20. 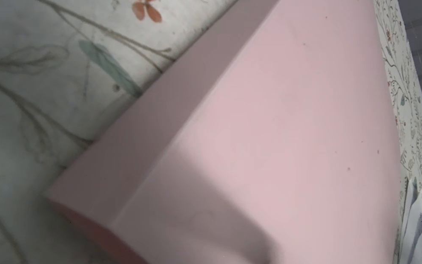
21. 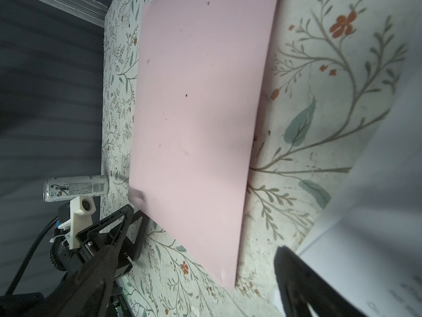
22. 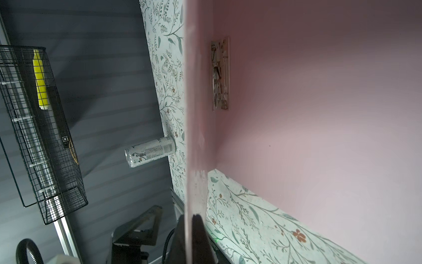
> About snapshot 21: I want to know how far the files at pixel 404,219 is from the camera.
95 mm.
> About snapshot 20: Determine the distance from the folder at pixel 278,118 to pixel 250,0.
56 mm.
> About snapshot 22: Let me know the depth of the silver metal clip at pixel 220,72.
268 mm.
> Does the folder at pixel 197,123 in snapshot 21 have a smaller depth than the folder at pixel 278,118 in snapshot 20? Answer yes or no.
No.
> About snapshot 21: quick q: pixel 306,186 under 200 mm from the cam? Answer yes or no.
Yes.
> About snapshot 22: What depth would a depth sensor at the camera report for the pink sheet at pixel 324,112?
165 mm.
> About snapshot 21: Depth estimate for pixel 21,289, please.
488 mm.
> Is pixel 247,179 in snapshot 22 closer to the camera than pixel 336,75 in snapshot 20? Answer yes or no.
No.
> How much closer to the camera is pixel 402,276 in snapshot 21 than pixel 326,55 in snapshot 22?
58 mm.
